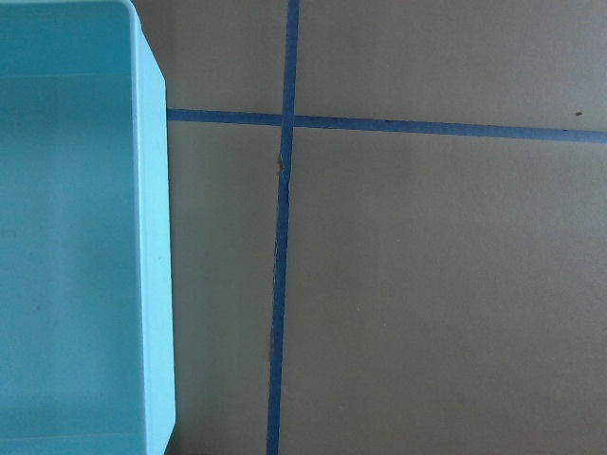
Looking through the camera, the spot at pixel (266, 368) is about 37.6cm away.
The spot at pixel (155, 232) lies at roughly 31.6cm from the camera.
From where the picture was taken, the spot at pixel (181, 339) is about 37.3cm away.
The spot at pixel (382, 171) sits 38.5cm from the camera.
